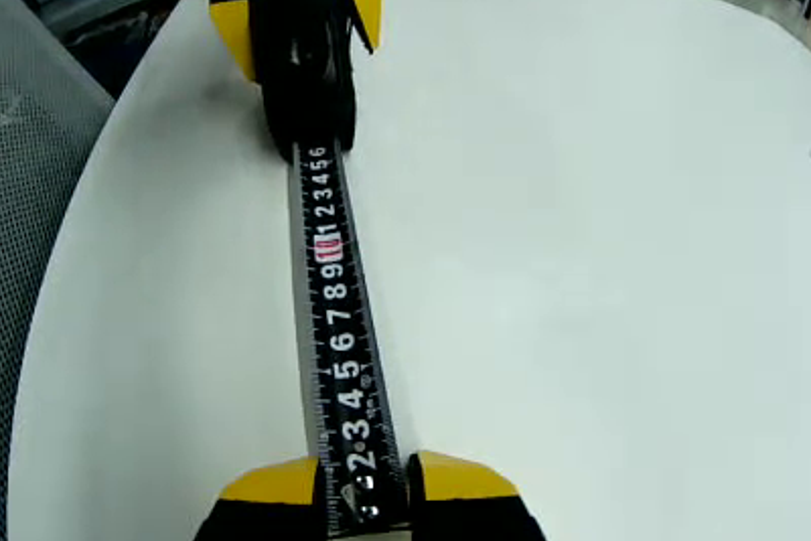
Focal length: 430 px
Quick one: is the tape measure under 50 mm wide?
Yes.
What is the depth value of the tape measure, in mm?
About 116 mm.
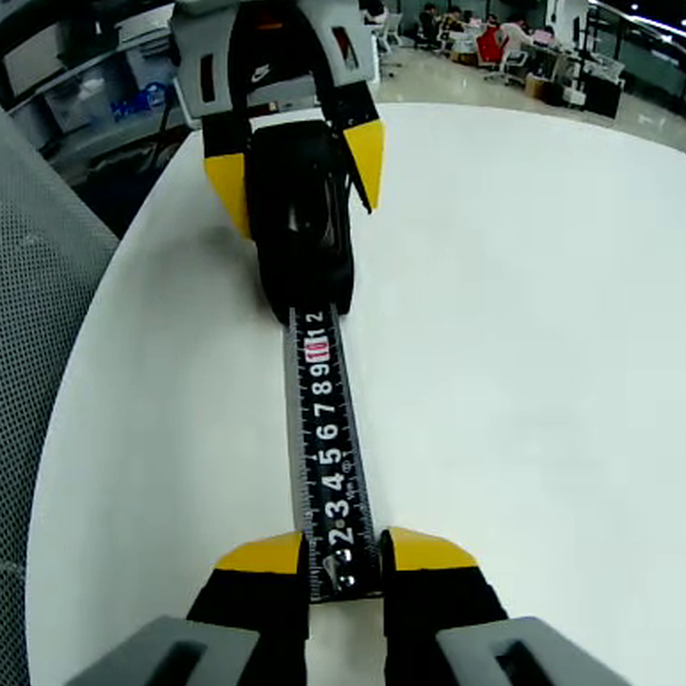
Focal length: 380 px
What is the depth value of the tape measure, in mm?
About 124 mm.
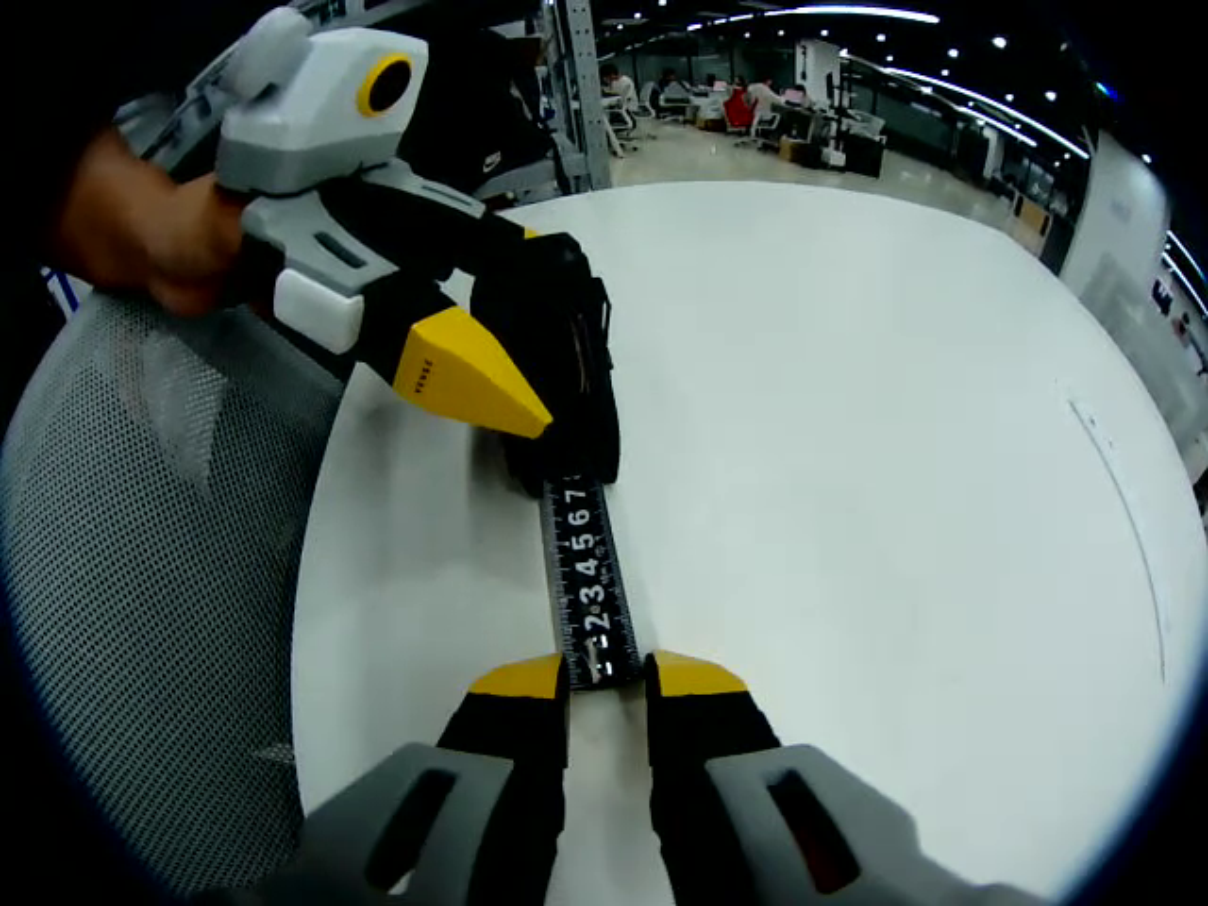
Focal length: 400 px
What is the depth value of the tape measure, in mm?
About 114 mm.
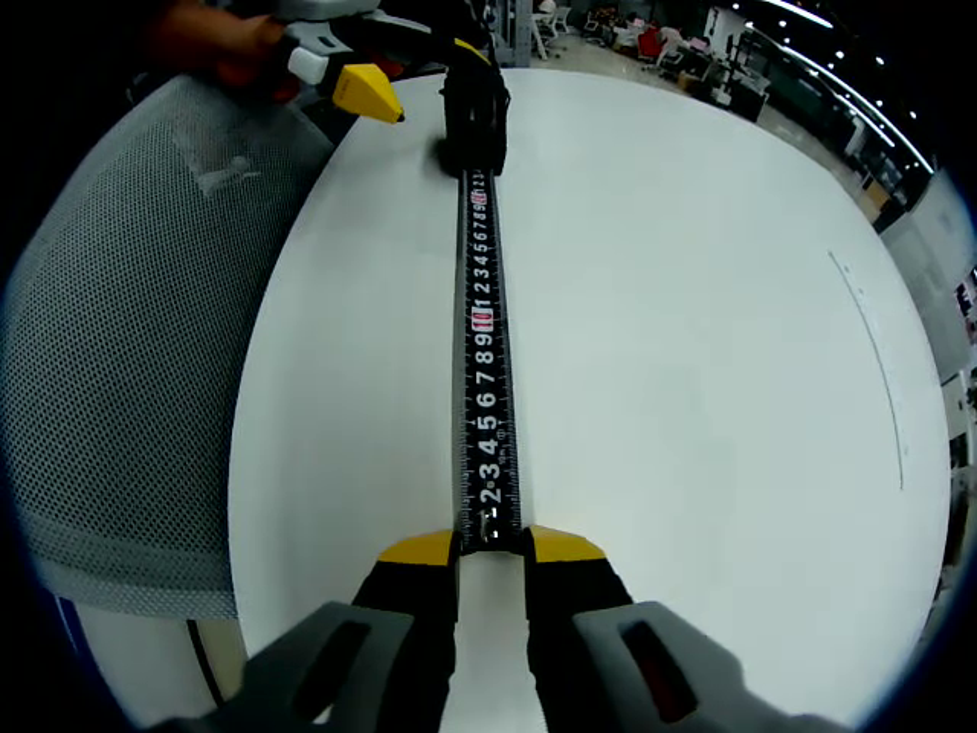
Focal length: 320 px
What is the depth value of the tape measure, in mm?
About 115 mm.
